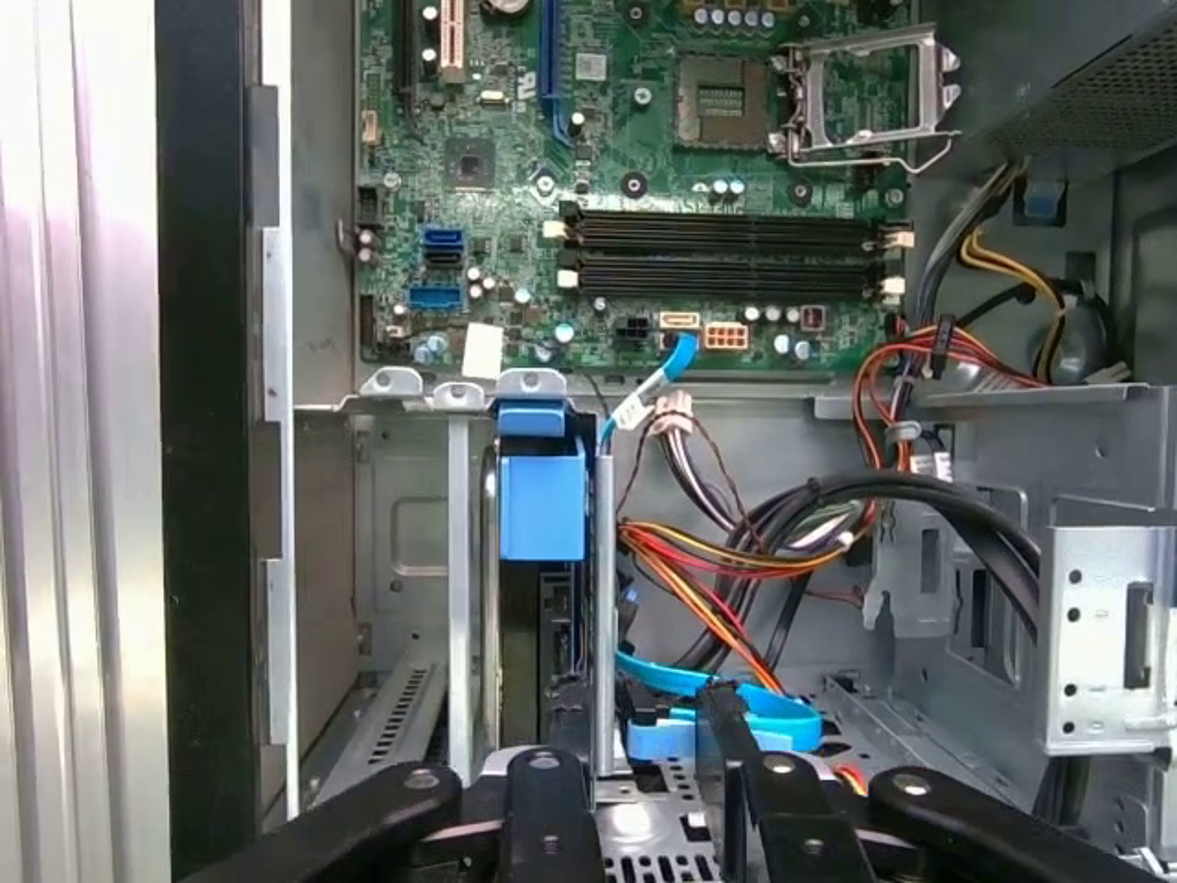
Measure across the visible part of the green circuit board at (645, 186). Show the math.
Real size ~ 24.2 cm
Endpoints: (357, 186), (905, 186)
Size in pixels = 905 - 357 = 548 px
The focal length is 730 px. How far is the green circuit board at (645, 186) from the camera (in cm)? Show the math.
Distance from the camera = focal length * real size / size in pixels = 730 * 24.2 / 548 = 32.2 cm
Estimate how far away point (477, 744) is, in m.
0.192
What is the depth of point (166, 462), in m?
0.160
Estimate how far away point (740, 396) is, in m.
0.337
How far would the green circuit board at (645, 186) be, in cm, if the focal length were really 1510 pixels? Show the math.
Distance from the camera = focal length * real size / size in pixels = 1510 * 24.2 / 548 = 66.7 cm
